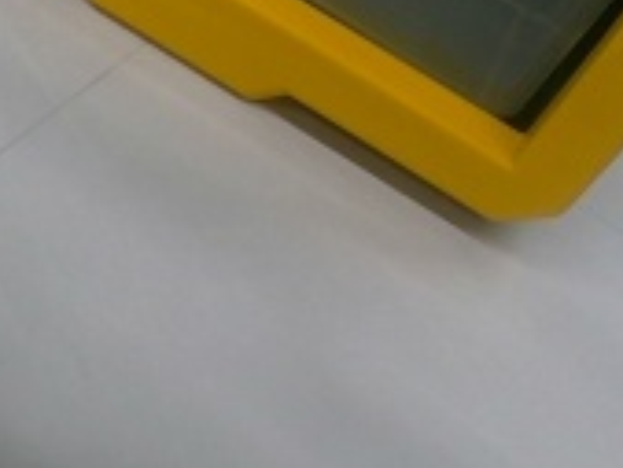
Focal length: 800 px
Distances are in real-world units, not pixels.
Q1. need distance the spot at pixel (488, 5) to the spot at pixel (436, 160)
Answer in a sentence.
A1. The real-world distance between the spot at pixel (488, 5) and the spot at pixel (436, 160) is approximately 0.036 metres.

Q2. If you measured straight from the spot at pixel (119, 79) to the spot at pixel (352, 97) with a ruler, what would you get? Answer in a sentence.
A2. Measured point to point, the spot at pixel (119, 79) and the spot at pixel (352, 97) are 0.055 metres apart.

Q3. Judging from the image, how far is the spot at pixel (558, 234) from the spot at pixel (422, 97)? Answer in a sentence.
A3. The Euclidean distance from the spot at pixel (558, 234) to the spot at pixel (422, 97) measures 0.060 metres.

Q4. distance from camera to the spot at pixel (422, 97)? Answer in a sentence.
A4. In this image, the depth of the spot at pixel (422, 97) is roughly 0.190 metres.

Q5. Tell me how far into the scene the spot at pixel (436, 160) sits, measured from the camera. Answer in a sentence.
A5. The spot at pixel (436, 160) appears at a camera distance of 0.193 metres.

